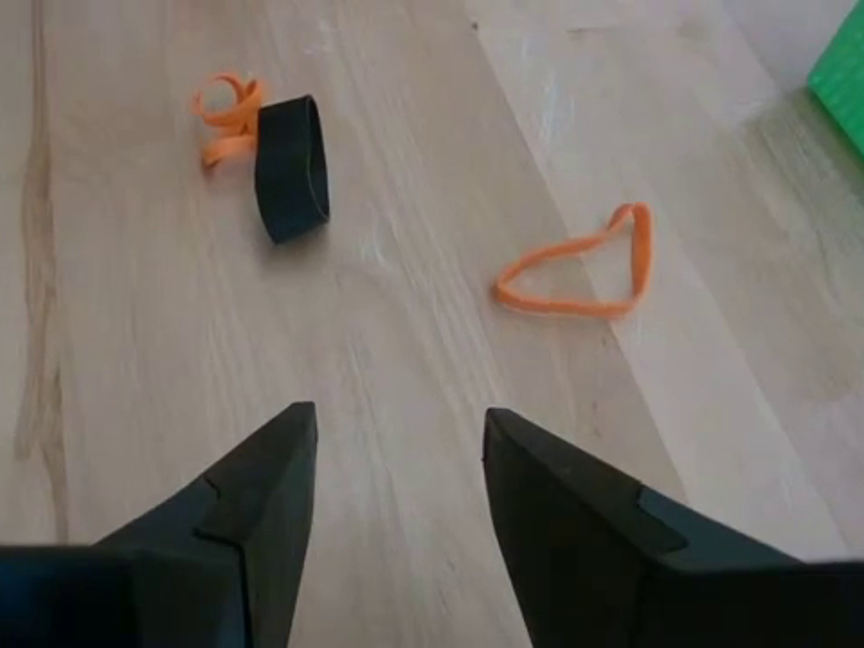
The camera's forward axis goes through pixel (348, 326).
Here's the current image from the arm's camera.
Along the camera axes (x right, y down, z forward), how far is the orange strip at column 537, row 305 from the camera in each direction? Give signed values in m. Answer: (0.067, -0.008, 0.210)
